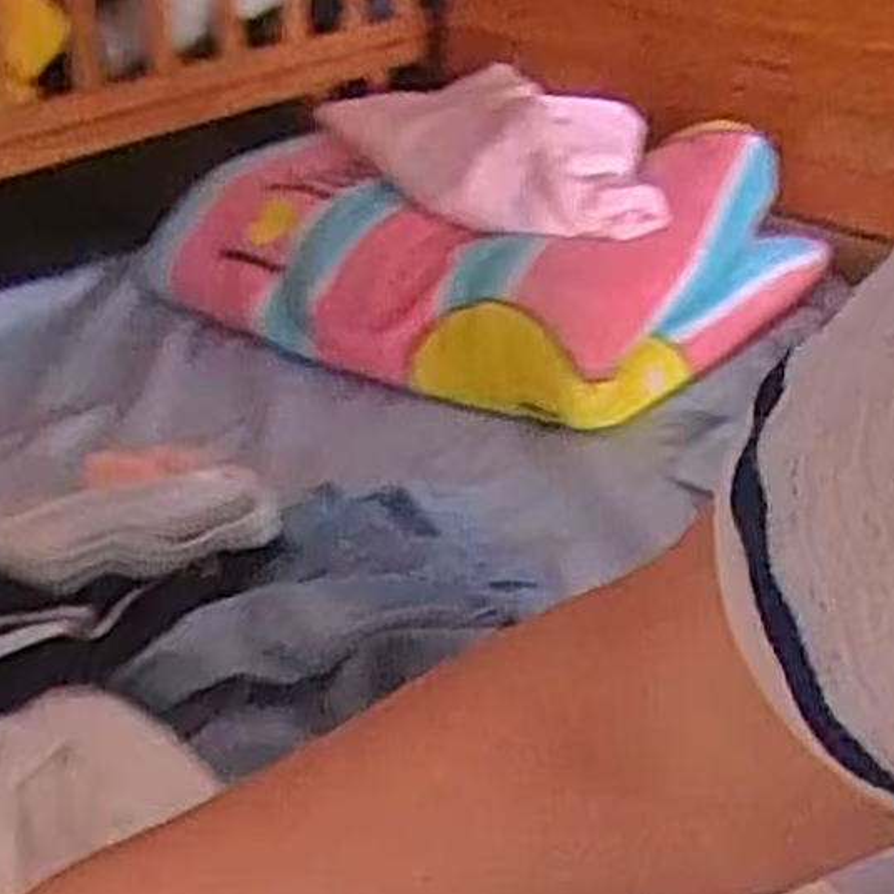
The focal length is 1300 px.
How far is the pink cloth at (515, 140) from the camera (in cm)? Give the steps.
Edges: (317, 122), (646, 144)
True size ≈ 32.5 cm
Size in the image = √((646 − 317)² + (144 − 122)²) = 330 px
Distance from the camera = focal length × true size / size in the image = 1300 × 32.5 / 330 = 128.0 cm
